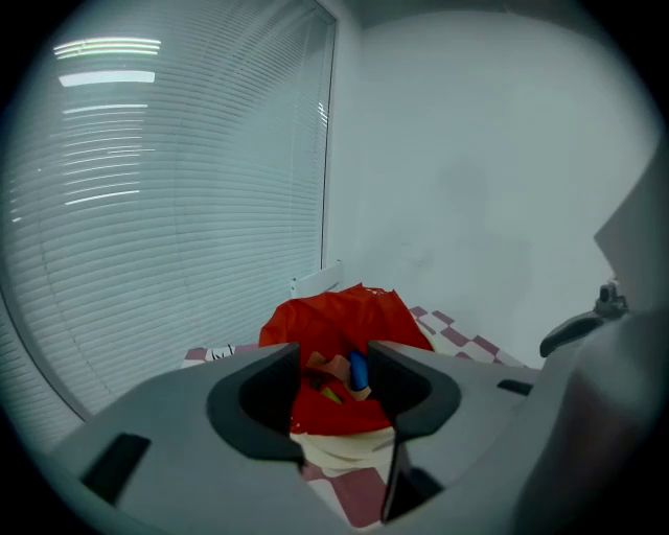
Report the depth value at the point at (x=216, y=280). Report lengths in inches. Maybe 15.4 in.
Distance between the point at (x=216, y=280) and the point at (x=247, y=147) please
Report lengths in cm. My estimate is 40.1 cm.
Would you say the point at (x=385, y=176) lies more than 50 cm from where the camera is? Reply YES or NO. YES
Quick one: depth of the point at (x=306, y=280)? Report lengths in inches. 23.6 in.
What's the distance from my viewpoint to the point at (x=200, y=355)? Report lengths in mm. That's 283 mm.
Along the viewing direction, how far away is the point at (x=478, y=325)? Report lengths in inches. Somewhere near 23.5 in.
